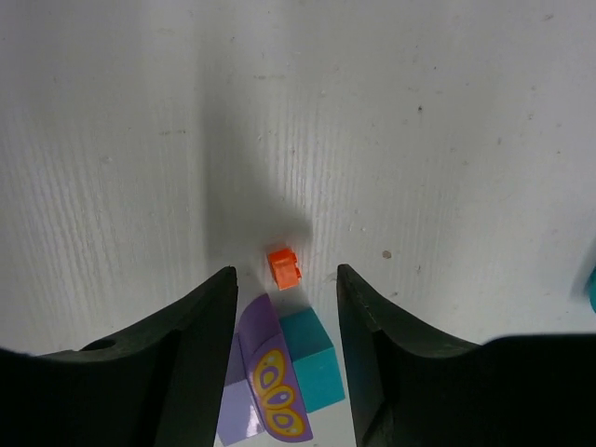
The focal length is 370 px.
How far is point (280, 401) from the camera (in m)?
0.148
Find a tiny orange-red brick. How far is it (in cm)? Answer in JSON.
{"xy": [284, 267], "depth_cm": 16.3}
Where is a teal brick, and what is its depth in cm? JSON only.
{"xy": [312, 358], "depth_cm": 15.2}
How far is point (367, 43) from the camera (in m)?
0.147
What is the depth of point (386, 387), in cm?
6.5
